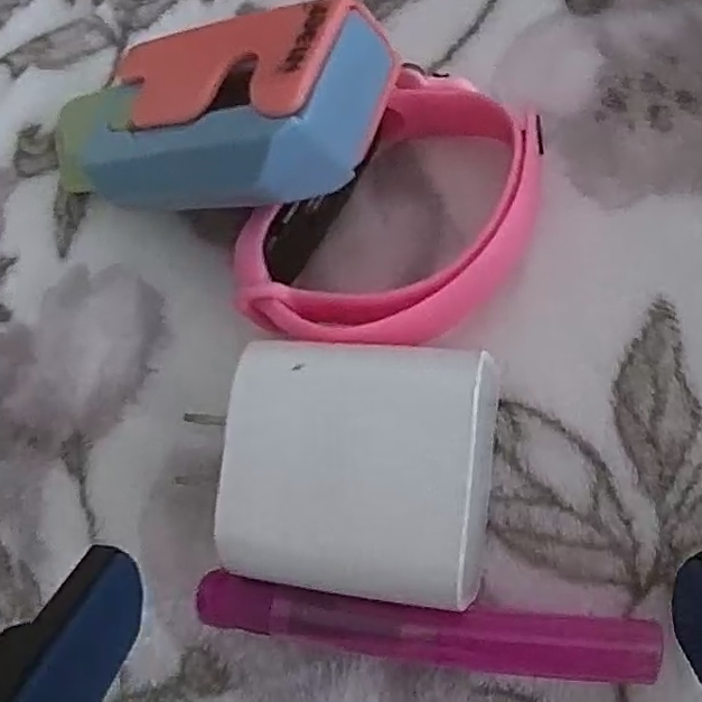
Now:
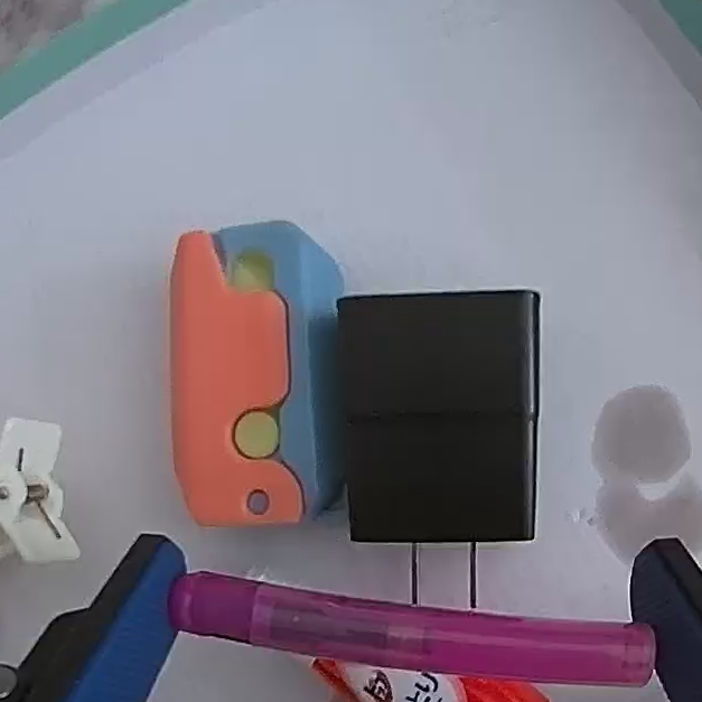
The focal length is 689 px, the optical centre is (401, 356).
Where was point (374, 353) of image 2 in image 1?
out of view
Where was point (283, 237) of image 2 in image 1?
out of view
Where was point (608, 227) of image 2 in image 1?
out of view
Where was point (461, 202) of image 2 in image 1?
out of view
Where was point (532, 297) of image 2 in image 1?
out of view
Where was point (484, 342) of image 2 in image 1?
out of view
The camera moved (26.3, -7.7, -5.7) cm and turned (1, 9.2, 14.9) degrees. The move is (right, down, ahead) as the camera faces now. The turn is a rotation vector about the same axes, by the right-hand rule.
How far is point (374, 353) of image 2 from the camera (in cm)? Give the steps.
Same point in image 1: out of view, so can't triangulate
Depth by eye ≈ 13.9 cm
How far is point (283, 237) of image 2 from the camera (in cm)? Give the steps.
Same point in image 1: out of view, so can't triangulate
Depth by eye ≈ 15.7 cm
